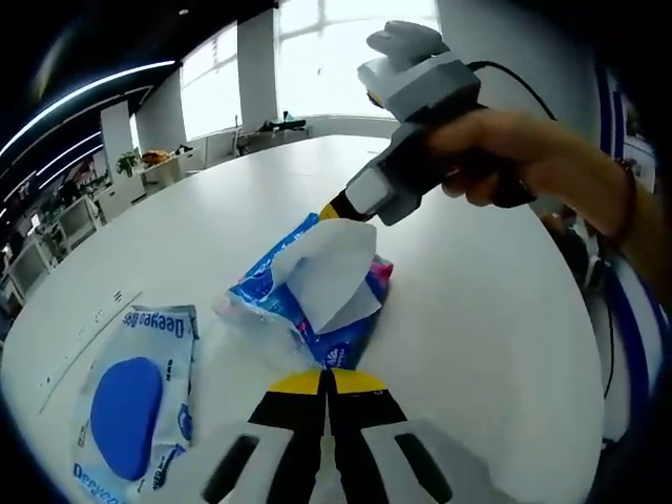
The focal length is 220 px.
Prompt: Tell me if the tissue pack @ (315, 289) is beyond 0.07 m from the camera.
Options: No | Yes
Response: Yes

